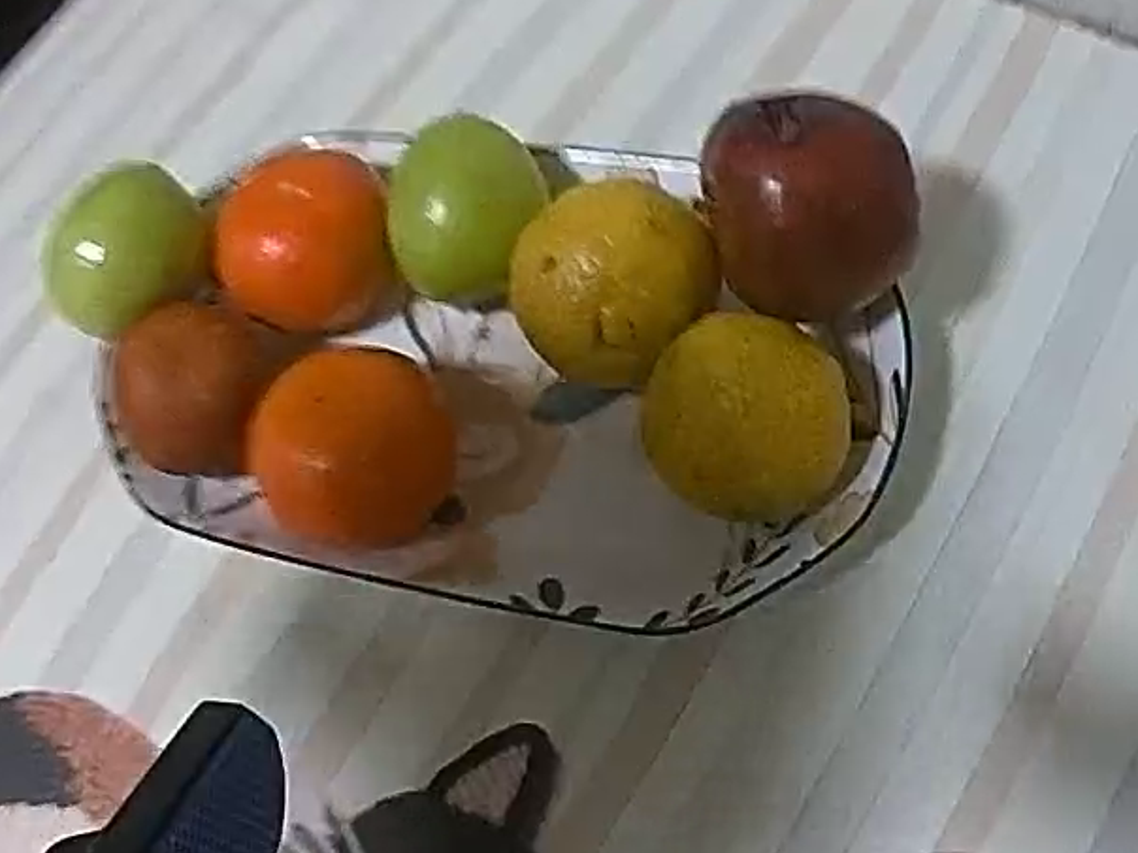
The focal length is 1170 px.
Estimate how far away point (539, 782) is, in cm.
32.6
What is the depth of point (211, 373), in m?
0.339
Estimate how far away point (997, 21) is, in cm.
43.8
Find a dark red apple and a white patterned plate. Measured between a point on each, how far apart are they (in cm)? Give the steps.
Dark red apple: pixel (811, 202), depth ≈ 30.4 cm
White patterned plate: pixel (797, 560), depth ≈ 32.0 cm
Offset across the image ≈ 9.6 cm
Depth offset = 32.0 − 30.4 = 1.6 cm
Distance = √(offset across the image² + depth offset²) = √(9.6² + 1.6²) = 9.7 cm
